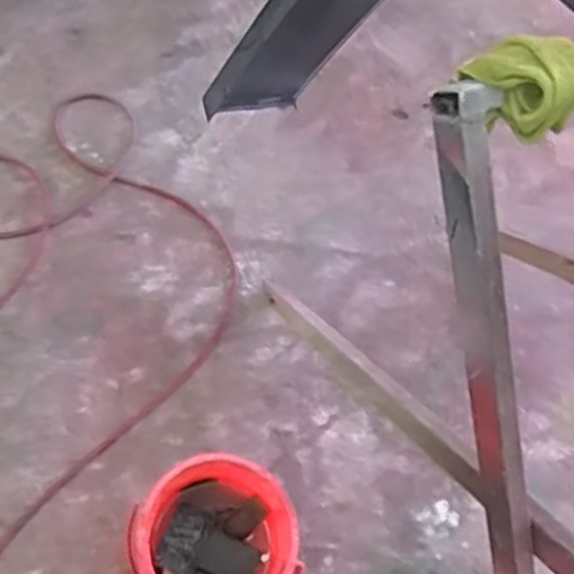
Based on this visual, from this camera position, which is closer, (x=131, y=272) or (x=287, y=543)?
(x=287, y=543)

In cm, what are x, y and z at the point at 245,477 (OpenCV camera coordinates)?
(-7.0, 32.0, 125.2)

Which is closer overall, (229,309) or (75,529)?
(75,529)

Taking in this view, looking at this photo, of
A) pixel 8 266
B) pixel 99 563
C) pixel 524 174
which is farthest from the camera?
pixel 524 174

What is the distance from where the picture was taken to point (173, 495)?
4.000 feet

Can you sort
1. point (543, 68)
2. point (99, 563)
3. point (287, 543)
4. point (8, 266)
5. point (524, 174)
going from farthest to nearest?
point (524, 174)
point (8, 266)
point (99, 563)
point (287, 543)
point (543, 68)

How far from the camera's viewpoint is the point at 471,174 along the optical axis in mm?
664

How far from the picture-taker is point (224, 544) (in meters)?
1.245

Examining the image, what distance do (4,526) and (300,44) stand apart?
40.24 inches

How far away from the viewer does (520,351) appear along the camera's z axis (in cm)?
160.0

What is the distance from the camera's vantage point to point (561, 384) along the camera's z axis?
1622 mm

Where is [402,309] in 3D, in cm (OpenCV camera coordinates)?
(25.8, 4.9, 164.9)

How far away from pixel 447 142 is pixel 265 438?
3.071ft

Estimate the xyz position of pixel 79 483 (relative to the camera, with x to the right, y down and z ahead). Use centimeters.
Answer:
(-39.1, 37.0, 138.5)

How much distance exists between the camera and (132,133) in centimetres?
179.4

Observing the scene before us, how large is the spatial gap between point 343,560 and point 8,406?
718 millimetres

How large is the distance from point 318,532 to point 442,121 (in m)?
0.968

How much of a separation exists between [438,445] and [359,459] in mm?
500

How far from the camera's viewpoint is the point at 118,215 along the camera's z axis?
1.663 m

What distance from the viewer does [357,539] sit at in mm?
1438

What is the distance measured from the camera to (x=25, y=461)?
1.392 m

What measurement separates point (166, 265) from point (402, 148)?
696 mm
